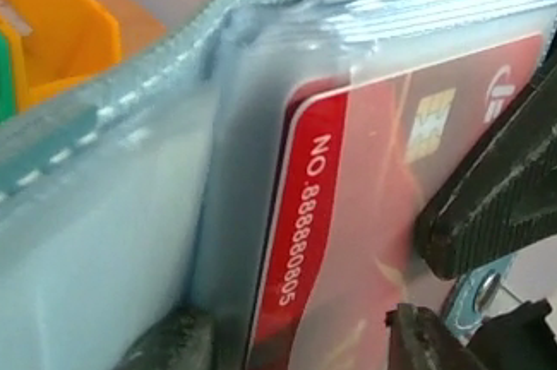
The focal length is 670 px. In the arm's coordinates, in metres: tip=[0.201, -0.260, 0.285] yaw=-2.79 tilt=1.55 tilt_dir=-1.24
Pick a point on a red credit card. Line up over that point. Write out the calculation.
Red credit card: pixel (355, 214)
Going straight down, the gripper lands at: (302, 343)
Error right in the picture: about -0.005 m (as if seen from straight overhead; perspective puts the point's pixel right of the landing spot)
Error up in the picture: about 0.005 m
Picture right, in the arm's axes = (cos(yaw), sin(yaw)) = (cos(-2.79), sin(-2.79)) = (-0.939, -0.344)
Picture up, in the arm's axes = (-sin(yaw), cos(yaw)) = (0.344, -0.939)
Move = error right * picture right + error up * picture up = -0.005 * (-0.939, -0.344) + 0.005 * (0.344, -0.939) = (0.006, -0.003) m
Target = tip + move = (0.201, -0.260) + (0.006, -0.003) = (0.207, -0.263) m
Distance to move = sqrt(0.006^2 + (-0.003)^2) = 0.007 m
Already lined up (within 0.02 m)? 0.007 < 0.02, so yes
